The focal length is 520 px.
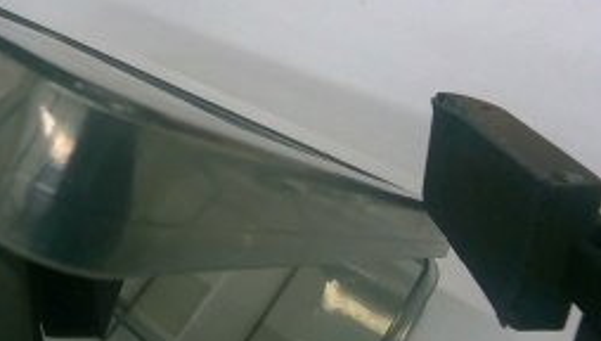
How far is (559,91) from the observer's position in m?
0.214

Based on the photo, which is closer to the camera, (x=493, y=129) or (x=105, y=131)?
(x=105, y=131)

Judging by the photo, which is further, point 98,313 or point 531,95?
point 531,95

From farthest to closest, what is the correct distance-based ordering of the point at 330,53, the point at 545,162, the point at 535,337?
the point at 330,53, the point at 535,337, the point at 545,162

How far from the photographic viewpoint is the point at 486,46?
9.16 inches

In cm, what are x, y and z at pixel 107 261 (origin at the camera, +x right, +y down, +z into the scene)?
(-2.3, 1.1, 5.9)

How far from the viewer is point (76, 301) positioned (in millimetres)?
72

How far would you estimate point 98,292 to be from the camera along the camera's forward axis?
0.073m

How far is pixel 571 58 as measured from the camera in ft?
0.725

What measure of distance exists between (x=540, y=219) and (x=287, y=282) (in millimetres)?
125

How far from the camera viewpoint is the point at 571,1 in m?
0.236

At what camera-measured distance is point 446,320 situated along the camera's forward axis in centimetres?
17.9

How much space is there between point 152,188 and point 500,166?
0.058m

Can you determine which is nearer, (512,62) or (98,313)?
(98,313)

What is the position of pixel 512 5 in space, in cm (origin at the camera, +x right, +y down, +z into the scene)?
(9.6, -7.6, 24.2)

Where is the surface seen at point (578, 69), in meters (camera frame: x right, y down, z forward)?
(0.112, -0.041, 0.217)

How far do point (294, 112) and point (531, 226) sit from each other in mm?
162

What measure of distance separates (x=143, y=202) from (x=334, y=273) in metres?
0.141

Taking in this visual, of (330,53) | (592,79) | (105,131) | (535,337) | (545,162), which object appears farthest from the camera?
(330,53)

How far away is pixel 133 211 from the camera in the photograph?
6.0 cm

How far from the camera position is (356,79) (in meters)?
0.238

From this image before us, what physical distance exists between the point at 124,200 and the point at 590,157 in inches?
7.37
